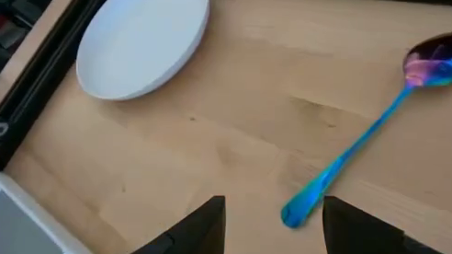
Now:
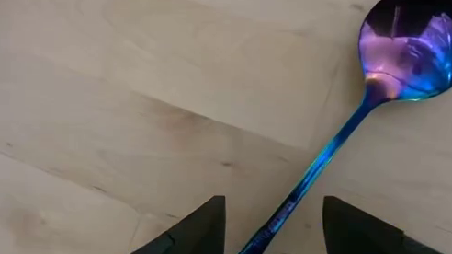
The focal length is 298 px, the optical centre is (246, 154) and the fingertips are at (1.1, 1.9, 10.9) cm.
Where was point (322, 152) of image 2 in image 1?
[381, 117]
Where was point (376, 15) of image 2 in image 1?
[414, 51]
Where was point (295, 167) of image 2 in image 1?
[365, 126]
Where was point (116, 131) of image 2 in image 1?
[273, 111]
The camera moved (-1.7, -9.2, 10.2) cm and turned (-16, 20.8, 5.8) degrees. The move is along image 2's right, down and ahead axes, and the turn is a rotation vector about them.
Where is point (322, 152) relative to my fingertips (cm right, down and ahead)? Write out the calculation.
Same point in image 1: (381, 117)
Lens distortion: small
Corrected for the turn = (381, 117) rotated by (16, -20.8, -5.8) degrees = (261, 26)
Parallax in y = 26 − 152 = -126 px
Pixels from centre = 26 − 154 = -128 px
Depth = (focal length × move down − pixels from centre × move ahead) ÷ parallax = (298 × (-9.2) − (-128) × 10.2) ÷ (-126) = (-2741.6 − (-1305.6)) ÷ (-126) = -1436 ÷ (-126) = 11.4 cm
Right of the camera = (x − centre x) × depth ÷ focal length = (322 − 246) × 11.4 ÷ 298 = 2.9 cm
Down from the camera = (y − centre y) × depth ÷ focal length = (152 − 154) × 11.4 ÷ 298 = -0.1 cm
From the fingertips = (right, down, depth) − fingertips = (2.9, -0.1, 11.4) − (1.1, 1.9, 10.9) = (1.8, -2.0, 0.5) cm
Between the fingers? maybe
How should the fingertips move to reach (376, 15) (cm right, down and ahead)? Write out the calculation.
Same point in image 1: (414, 51)
Lens distortion: small
Corrected for the turn = (414, 51) rotated by (16, -20.8, -5.8) degrees = (290, -47)
Parallax in x = 290 − 376 = -86 px
Pixels from centre = 290 − 246 = 44 px
Depth = (focal length × move right − pixels from centre × move ahead) ÷ parallax = (298 × (-1.7) − 44 × 10.2) ÷ (-86) = (-506.6 − 448.8) ÷ (-86) = -955.4 ÷ (-86) = 11.1 cm
Right of the camera = (x − centre x) × depth ÷ focal length = (376 − 246) × 11.1 ÷ 298 = 4.8 cm
Down from the camera = (y − centre y) × depth ÷ focal length = (15 − 154) × 11.1 ÷ 298 = -5.2 cm
From the fingertips = (right, down, depth) − fingertips = (4.8, -5.2, 11.1) − (1.1, 1.9, 10.9) = (3.7, -7.1, 0.2) cm
Between the fingers? no
